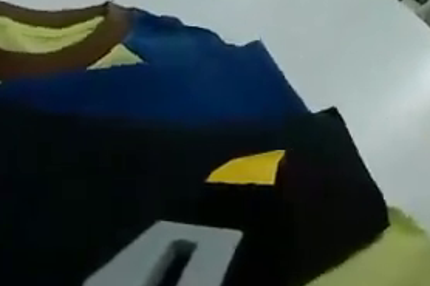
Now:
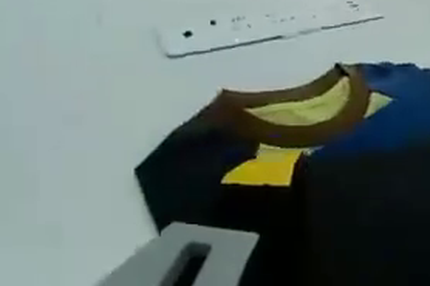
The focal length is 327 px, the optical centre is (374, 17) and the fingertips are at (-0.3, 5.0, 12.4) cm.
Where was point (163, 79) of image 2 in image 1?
out of view
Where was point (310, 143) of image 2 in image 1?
out of view
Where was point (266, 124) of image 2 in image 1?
out of view
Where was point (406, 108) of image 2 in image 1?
[150, 76]
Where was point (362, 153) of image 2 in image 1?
[47, 114]
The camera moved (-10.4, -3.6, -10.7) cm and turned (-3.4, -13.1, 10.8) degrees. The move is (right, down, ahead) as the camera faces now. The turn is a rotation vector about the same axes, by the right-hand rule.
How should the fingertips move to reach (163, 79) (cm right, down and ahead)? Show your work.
Match in image 1: out of view, so can't triangulate
Estimated depth ≈ 21.8 cm
Right of the camera ≈ -16.9 cm
Down from the camera ≈ 5.0 cm
Offset = (right, down, depth) - fingertips = (-16.9, 5.0, 21.8) - (-0.3, 5.0, 12.4) = (-16.6, 0.0, 9.4) cm
Would closing now pinch that exact spot? no
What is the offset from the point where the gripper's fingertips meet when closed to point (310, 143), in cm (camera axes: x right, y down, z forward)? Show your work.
Match in image 1: out of view, so can't triangulate
Estimated depth ≈ 21.6 cm
Right of the camera ≈ -4.6 cm
Down from the camera ≈ 8.9 cm
Offset = (right, down, depth) - fingertips = (-4.6, 8.9, 21.6) - (-0.3, 5.0, 12.4) = (-4.3, 3.9, 9.2) cm
Would closing now pinch that exact spot? no
